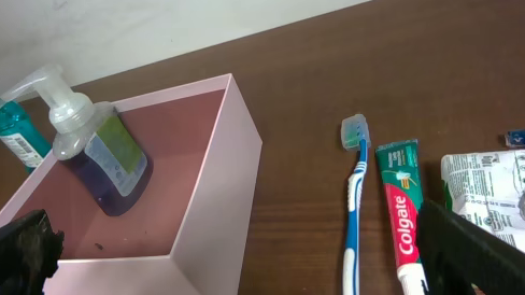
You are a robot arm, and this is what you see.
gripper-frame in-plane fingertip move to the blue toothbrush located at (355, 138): right: 123 millimeters / down: 93 millimeters
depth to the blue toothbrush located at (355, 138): 319 millimeters
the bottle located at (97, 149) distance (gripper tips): 278 millimeters
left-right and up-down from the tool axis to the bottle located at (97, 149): left: 122 millimeters / down: 116 millimeters
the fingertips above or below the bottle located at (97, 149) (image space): below
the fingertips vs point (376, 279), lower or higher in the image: higher
